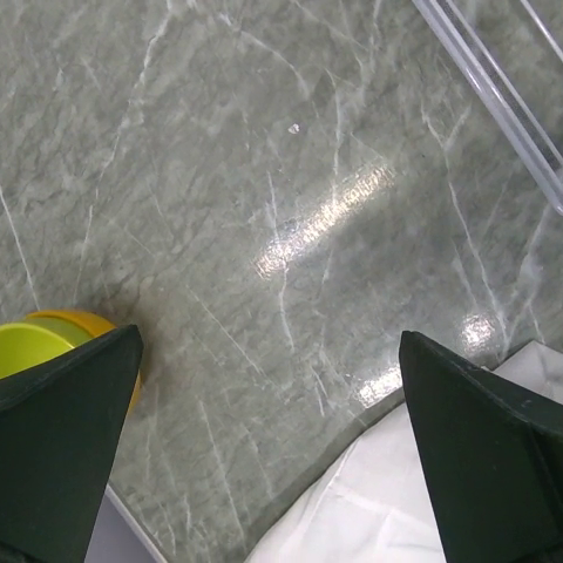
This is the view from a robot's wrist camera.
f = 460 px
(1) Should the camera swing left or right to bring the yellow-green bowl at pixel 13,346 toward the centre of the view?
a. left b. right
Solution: a. left
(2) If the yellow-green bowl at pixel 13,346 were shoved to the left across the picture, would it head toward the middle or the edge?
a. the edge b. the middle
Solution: a. the edge
